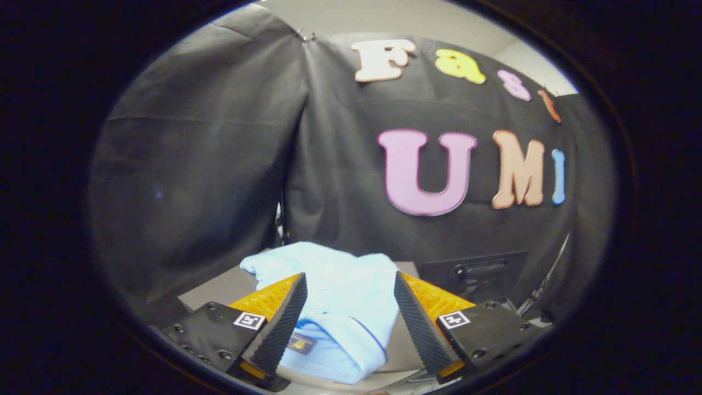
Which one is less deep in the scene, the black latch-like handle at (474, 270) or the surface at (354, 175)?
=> the black latch-like handle at (474, 270)
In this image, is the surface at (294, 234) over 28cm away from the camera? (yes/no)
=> yes
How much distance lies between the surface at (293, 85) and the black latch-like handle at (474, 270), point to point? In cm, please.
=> 80.0cm
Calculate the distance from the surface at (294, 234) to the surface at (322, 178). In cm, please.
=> 22.6cm
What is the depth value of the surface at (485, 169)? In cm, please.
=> 45.8cm
